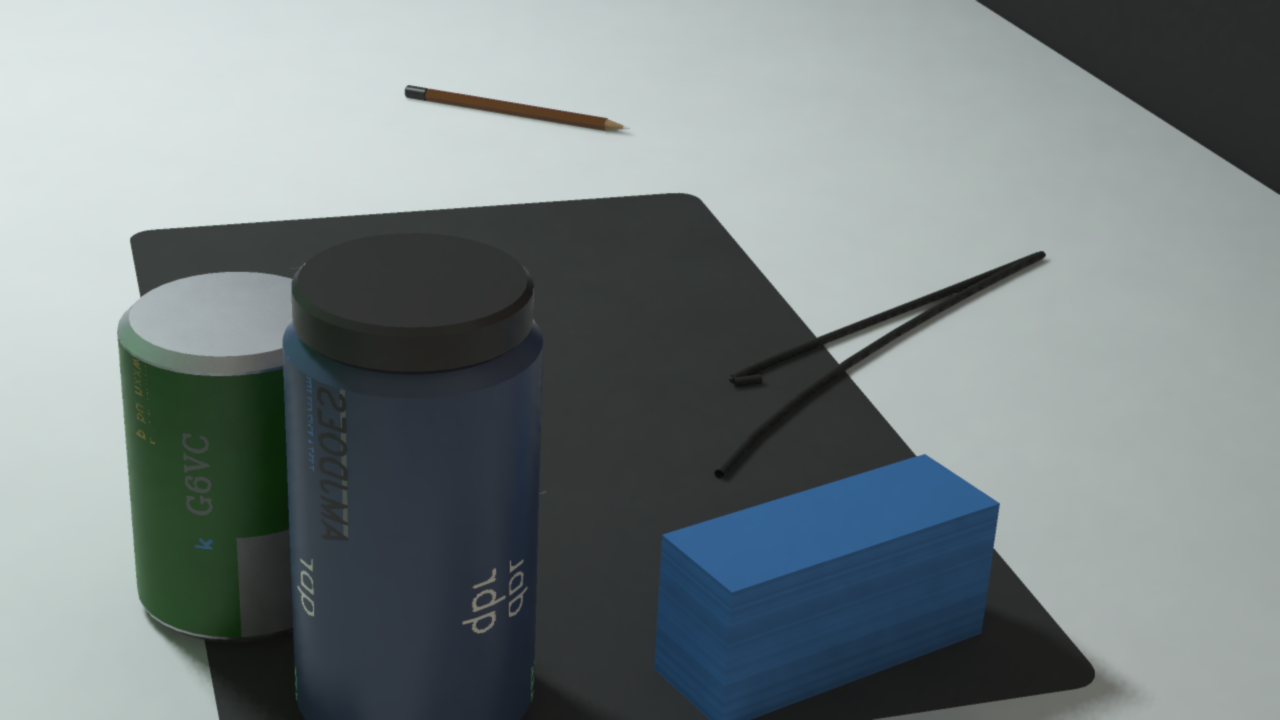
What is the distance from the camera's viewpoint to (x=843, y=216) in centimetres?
106.8

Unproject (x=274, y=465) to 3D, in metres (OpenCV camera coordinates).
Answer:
(-0.120, 0.035, 0.666)

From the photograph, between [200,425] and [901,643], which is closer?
[200,425]

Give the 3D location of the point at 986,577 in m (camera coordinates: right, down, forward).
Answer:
(0.122, 0.076, 0.710)

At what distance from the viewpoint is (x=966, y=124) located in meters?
1.206

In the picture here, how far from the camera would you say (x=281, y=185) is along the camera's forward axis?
1071mm

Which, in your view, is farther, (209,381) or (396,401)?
(209,381)

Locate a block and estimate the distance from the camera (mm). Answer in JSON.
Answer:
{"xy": [822, 587], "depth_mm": 664}

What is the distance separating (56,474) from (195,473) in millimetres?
155

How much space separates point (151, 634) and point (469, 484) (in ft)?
0.551

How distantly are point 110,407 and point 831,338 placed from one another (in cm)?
32.1

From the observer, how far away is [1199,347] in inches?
37.15

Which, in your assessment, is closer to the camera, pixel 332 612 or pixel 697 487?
pixel 332 612

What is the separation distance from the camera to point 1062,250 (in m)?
1.040

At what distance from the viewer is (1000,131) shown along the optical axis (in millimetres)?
1198

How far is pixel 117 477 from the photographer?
793 mm

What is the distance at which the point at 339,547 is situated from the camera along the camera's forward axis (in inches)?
23.80

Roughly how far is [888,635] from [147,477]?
0.838 ft
